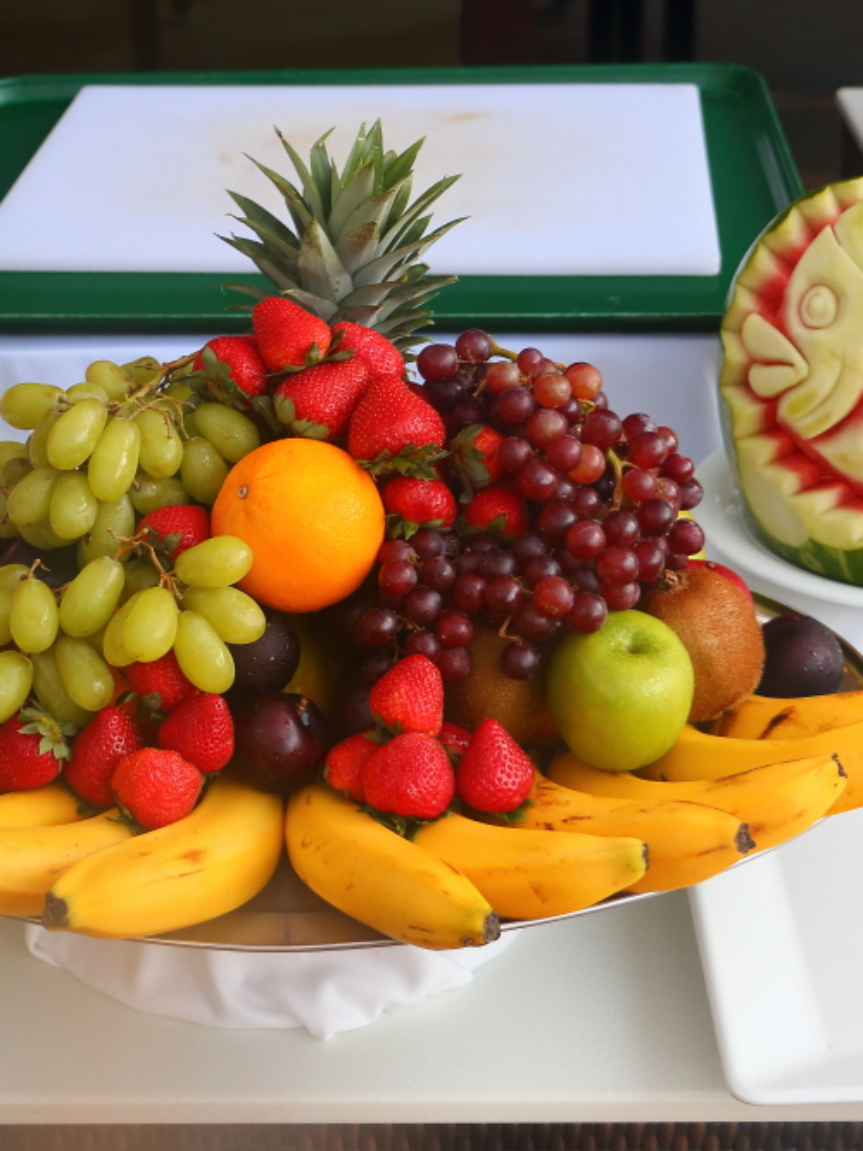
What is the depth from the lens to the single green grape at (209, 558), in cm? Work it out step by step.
Edge pixels: (174, 568), (253, 558)
Actual span parallel to the image plane ≈ 4.0 cm
Span in pixels = √((253 - 174)² + (568 - 558)²) = 80 px
Focal length ≈ 1400 px
Depth = focal length × actual span / span in pixels = 1400 × 4.0 / 80 = 70.0 cm
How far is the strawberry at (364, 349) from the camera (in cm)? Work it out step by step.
Edge pixels: (331, 325), (404, 375)
Actual span parallel to the image plane ≈ 5.0 cm
Span in pixels = √((404 - 331)² + (375 - 325)²) = 88 px
Depth = focal length × actual span / span in pixels = 1400 × 5.0 / 88 = 79.5 cm
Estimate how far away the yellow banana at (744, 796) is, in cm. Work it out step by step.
Edge pixels: (550, 779), (847, 781)
Actual span parallel to the image plane ≈ 13.7 cm
Span in pixels = √((847 - 550)² + (781 - 779)²) = 297 px
Depth = focal length × actual span / span in pixels = 1400 × 13.7 / 297 = 64.6 cm
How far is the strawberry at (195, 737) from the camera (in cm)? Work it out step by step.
Edge pixels: (201, 692), (201, 772)
Actual span parallel to the image plane ≈ 4.0 cm
Span in pixels = 772 - 692 = 80 px
Depth = focal length × actual span / span in pixels = 1400 × 4.0 / 80 = 70.0 cm
